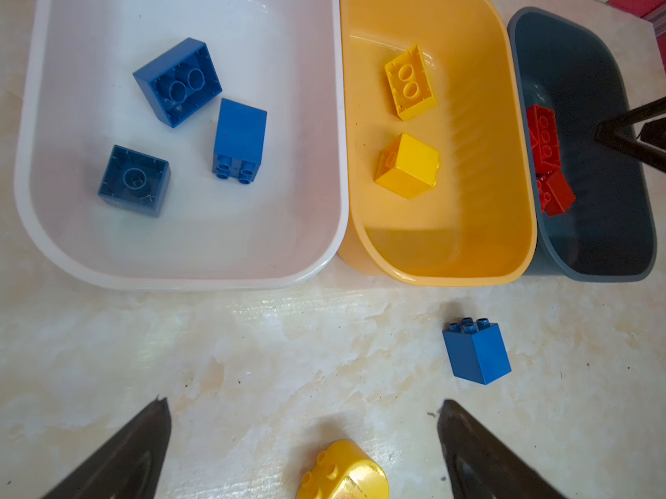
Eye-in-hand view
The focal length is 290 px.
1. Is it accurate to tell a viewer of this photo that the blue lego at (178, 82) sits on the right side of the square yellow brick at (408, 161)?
no
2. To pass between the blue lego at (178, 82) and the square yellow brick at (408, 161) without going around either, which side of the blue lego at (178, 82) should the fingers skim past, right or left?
right
